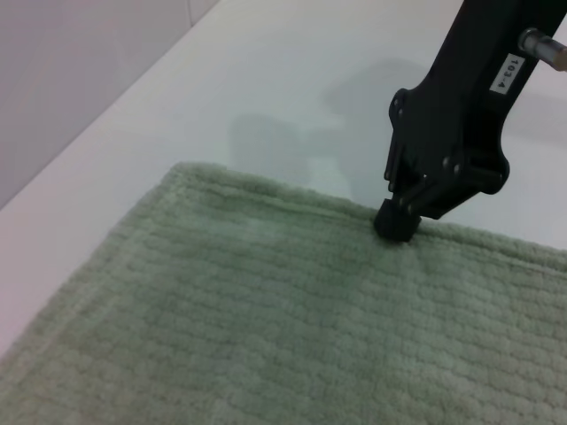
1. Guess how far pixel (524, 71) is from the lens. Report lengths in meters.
about 0.234 m
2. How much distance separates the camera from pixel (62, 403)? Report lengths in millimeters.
about 259 mm
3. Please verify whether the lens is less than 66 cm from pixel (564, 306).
yes
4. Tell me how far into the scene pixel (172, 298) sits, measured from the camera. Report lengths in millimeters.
about 299 mm
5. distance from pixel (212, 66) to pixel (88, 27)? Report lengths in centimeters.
about 11.3 cm
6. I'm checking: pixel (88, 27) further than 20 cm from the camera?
yes
